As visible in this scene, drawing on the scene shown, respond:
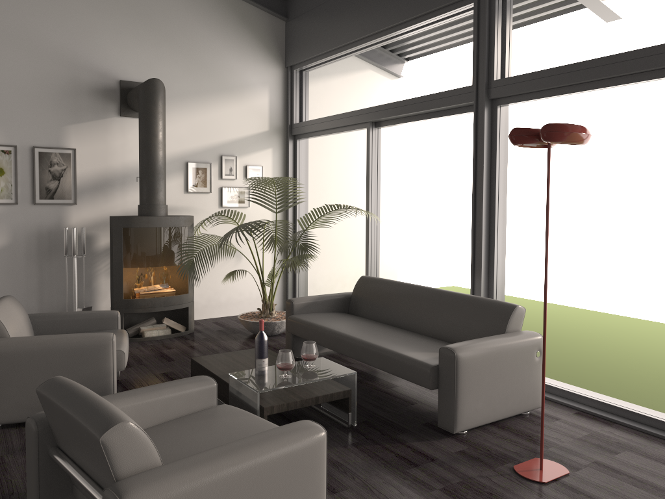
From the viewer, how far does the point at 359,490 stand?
2801 millimetres

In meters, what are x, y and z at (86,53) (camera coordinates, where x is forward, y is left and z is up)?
(5.96, 2.55, 1.80)

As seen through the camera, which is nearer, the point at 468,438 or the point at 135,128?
the point at 468,438

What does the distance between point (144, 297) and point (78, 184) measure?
138cm

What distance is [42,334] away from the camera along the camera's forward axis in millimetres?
4271

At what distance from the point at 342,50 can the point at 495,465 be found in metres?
4.55

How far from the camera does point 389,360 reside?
149 inches

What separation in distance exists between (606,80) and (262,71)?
4327 mm

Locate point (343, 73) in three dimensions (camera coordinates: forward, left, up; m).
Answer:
(7.72, -0.14, 2.06)

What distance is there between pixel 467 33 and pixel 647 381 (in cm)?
447

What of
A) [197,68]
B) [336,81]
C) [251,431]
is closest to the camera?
[251,431]

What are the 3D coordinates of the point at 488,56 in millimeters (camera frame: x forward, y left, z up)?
(4539, -1227, 1348)

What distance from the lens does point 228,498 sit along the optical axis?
1915 mm

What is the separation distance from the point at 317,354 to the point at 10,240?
3.73m

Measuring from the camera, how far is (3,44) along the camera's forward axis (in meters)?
5.55

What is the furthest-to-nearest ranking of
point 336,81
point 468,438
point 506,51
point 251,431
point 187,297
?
point 336,81
point 187,297
point 506,51
point 468,438
point 251,431

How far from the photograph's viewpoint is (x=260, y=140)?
709cm

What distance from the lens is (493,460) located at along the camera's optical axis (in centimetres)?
313

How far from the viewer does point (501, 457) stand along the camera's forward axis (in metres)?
3.17

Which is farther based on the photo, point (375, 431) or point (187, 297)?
point (187, 297)

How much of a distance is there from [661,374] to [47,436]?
456 centimetres

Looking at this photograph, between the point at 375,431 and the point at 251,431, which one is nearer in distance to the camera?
the point at 251,431

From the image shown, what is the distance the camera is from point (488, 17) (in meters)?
4.52
